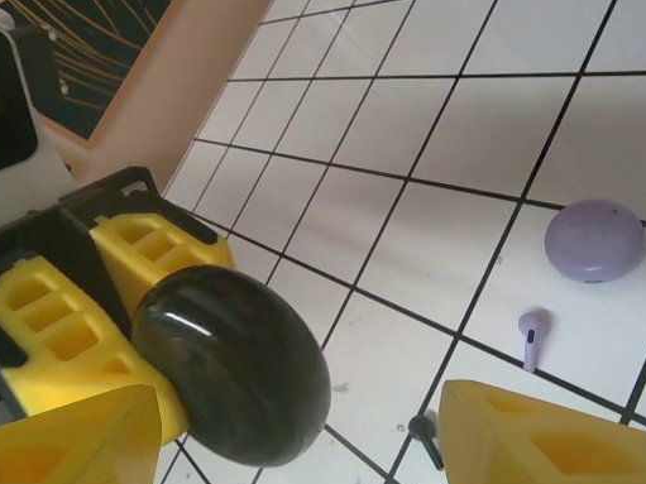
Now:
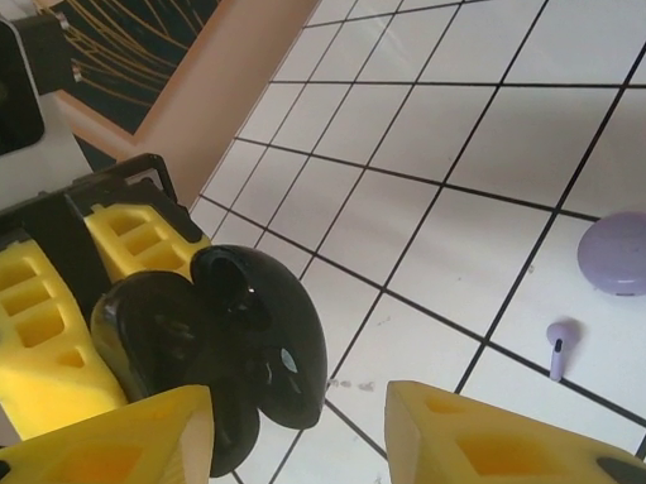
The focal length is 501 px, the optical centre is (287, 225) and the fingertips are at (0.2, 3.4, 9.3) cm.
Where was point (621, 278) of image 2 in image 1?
[588, 266]
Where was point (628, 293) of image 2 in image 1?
[596, 280]
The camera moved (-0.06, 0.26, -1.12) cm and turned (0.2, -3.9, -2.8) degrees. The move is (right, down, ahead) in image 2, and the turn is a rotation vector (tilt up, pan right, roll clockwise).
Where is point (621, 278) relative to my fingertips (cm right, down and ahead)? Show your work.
Match in image 1: (588, 266)
Lens distortion: small
Without the rotation = (588, 266) rotated by (-0.2, 3.9, 2.8) degrees = (634, 286)
Parallax in x = 634 - 621 = 13 px
Pixels from centre = 634 - 287 = 347 px
Depth = (focal length * move right - pixels from centre * move ahead) / parallax = (501 * (-0.06) - 347 * (-1.12)) / 13 = (-30.06 - (-388.64)) / 13 = 358.58 / 13 = 27.6 cm
Right of the camera ≈ 18.6 cm
Down from the camera ≈ 3.0 cm
Offset = (right, down, depth) - fingertips = (18.6, 3.0, 27.6) - (0.2, 3.4, 9.3) = (18.4, -0.4, 18.3) cm
Is that point where the fingertips would close? no
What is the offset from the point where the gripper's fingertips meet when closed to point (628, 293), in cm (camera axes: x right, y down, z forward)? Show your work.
Match in image 1: (596, 280)
Lens distortion: small
Without the rotation = (596, 280) rotated by (-0.2, 3.9, 2.8) degrees = (642, 301)
Parallax in x = 642 - 628 = 14 px
Pixels from centre = 642 - 287 = 355 px
Depth = (focal length * move right - pixels from centre * move ahead) / parallax = (501 * (-0.06) - 355 * (-1.12)) / 14 = (-30.06 - (-397.6)) / 14 = 367.54 / 14 = 26.3 cm
Right of the camera ≈ 18.1 cm
Down from the camera ≈ 3.7 cm
Offset = (right, down, depth) - fingertips = (18.1, 3.7, 26.3) - (0.2, 3.4, 9.3) = (17.9, 0.3, 17.0) cm
Is that point where the fingertips would close? no
